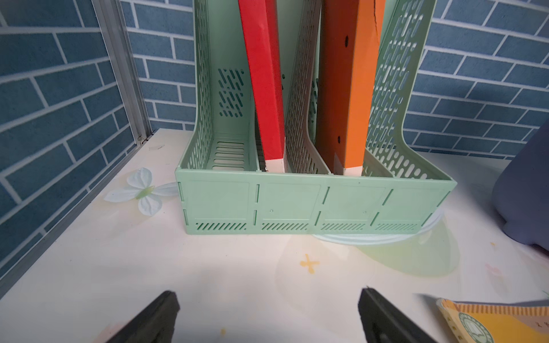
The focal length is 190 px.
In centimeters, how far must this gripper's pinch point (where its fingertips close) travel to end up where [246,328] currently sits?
10.3

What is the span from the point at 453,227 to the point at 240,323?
34.1 cm

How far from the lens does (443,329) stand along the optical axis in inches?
7.26

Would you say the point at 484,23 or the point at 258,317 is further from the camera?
the point at 484,23

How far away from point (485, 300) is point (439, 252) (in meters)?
0.057

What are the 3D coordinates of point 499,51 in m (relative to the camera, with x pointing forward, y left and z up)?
(0.417, -0.497, 0.257)

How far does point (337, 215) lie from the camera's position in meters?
0.243

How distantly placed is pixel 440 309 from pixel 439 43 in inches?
18.24

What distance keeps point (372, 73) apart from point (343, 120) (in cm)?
4.8

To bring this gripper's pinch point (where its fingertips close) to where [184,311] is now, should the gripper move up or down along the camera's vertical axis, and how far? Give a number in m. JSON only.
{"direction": "down", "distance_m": 0.061}

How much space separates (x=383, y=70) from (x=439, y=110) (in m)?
0.236

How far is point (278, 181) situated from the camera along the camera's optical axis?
20.3 centimetres

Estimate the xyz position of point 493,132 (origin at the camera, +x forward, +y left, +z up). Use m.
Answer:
(0.540, -0.629, 0.120)

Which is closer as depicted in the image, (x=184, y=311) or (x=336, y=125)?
(x=184, y=311)

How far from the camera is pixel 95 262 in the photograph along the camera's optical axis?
0.195 m

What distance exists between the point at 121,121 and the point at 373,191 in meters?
0.481

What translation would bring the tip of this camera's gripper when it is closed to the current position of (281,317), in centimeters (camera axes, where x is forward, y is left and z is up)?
(8.1, -1.1, -6.9)

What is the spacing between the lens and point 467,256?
10.17 inches

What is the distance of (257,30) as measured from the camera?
0.148 meters

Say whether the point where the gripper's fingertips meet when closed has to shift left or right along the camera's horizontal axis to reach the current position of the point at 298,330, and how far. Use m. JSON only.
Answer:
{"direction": "right", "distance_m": 0.025}

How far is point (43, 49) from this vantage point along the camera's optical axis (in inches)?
9.82

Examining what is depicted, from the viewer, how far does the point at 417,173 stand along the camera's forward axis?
30.3 centimetres

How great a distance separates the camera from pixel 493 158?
22.99 inches

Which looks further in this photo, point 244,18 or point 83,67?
point 83,67

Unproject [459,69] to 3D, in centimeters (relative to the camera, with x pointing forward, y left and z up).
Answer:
(42.6, -42.0, 22.5)

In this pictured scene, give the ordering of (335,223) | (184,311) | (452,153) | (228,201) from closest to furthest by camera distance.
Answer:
1. (184,311)
2. (228,201)
3. (335,223)
4. (452,153)

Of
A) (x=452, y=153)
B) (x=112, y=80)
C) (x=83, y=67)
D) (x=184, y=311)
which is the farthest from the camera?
(x=452, y=153)
